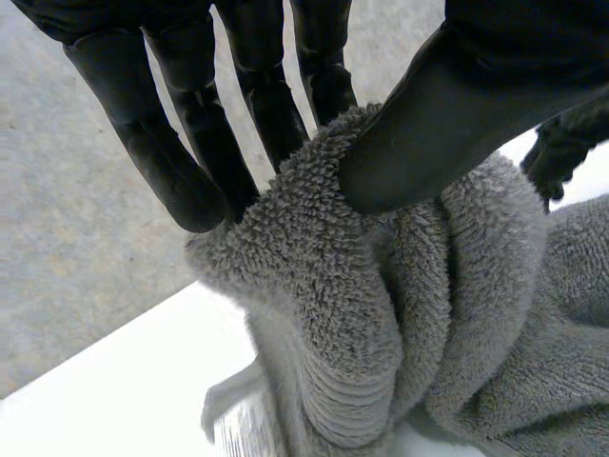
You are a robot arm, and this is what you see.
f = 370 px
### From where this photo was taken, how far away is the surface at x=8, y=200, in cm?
59.2

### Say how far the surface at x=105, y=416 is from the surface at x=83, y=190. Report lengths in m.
0.366

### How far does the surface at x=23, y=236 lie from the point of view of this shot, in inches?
23.9

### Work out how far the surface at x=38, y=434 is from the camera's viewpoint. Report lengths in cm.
49.2

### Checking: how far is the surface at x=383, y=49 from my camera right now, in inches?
32.7

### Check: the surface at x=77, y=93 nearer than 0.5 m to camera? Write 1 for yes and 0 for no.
0

